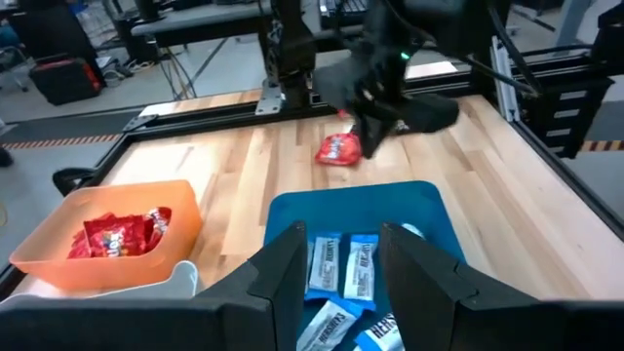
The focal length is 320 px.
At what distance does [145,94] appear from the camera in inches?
135.38

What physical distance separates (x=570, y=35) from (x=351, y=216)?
8.058 ft

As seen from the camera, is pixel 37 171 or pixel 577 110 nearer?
pixel 577 110

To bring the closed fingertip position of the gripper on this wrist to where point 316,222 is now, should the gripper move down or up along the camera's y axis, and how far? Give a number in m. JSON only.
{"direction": "down", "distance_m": 0.034}

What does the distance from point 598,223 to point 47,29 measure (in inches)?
190.88

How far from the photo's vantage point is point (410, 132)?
0.546m

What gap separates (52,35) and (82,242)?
4419 millimetres

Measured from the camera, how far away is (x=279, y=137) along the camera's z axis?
600 mm

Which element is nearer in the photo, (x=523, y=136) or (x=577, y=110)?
(x=523, y=136)

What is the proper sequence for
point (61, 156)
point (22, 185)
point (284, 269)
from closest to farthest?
point (284, 269) → point (22, 185) → point (61, 156)

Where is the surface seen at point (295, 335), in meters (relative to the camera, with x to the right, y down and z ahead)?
(-0.005, 0.042, 0.085)

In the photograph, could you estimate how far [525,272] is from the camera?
12.62 inches

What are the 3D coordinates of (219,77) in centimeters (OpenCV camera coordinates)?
(-102.4, -109.0, 340.1)

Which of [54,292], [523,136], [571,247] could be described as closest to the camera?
[571,247]

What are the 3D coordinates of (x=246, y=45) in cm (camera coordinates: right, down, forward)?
(-90.4, -175.7, 415.2)

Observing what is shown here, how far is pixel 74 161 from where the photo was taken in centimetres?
250.9

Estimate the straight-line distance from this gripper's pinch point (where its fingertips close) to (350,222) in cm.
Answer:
27.6

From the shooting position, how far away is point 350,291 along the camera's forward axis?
1.038ft

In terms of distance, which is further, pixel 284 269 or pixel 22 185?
pixel 22 185

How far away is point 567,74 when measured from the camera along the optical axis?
591 mm

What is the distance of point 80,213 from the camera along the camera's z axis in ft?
1.450

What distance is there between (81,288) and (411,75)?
27.63 inches

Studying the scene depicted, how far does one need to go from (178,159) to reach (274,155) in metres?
0.189

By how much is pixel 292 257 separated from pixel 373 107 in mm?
304

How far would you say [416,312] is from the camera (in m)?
0.075

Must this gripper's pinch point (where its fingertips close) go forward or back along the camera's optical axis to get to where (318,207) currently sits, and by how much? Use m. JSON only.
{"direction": "forward", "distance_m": 0.263}

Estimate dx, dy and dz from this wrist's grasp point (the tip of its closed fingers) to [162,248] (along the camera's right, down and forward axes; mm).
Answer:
(-175, 56, 231)
